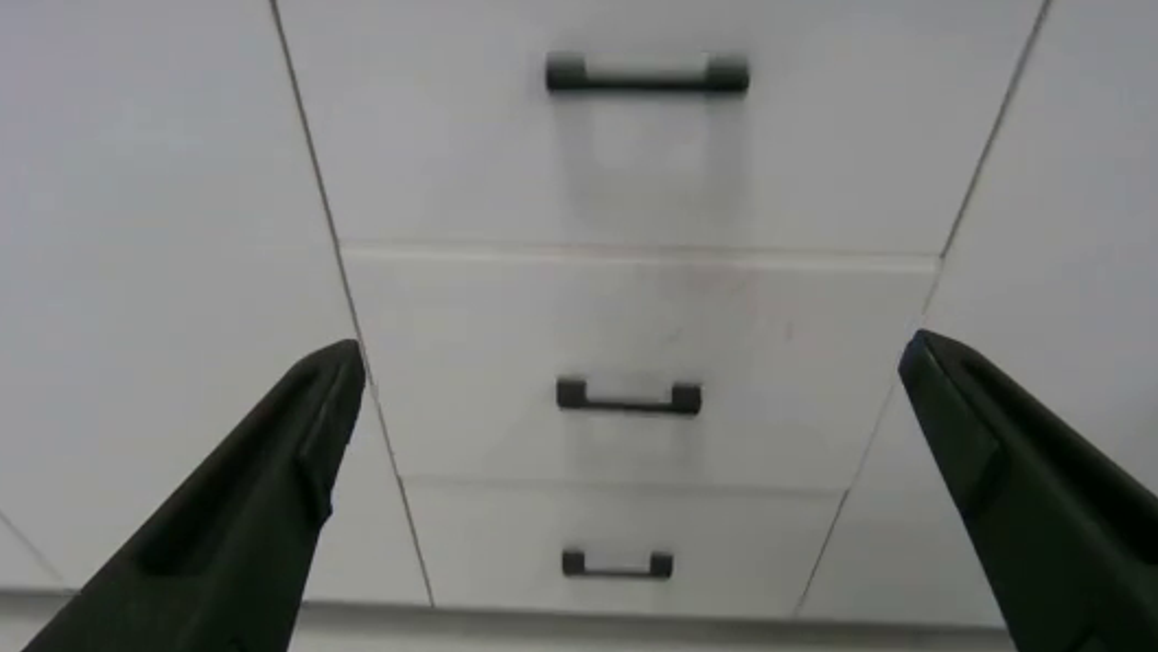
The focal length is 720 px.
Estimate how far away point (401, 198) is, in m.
0.417
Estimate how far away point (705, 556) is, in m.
0.642
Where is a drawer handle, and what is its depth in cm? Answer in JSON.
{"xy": [723, 79], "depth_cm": 35.8}
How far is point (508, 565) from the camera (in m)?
0.655
